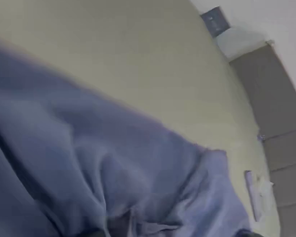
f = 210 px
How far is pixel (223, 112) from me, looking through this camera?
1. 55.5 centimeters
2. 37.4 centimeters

1. 55.5 centimeters

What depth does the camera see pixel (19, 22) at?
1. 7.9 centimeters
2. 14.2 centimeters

2. 14.2 centimeters

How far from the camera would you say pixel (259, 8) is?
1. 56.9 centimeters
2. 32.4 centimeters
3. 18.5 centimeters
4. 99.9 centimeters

4. 99.9 centimeters

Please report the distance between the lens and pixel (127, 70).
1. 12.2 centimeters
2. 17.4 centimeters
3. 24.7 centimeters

3. 24.7 centimeters

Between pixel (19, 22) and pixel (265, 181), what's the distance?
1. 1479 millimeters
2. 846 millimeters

2. 846 millimeters

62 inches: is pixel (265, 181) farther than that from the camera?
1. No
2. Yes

1. No

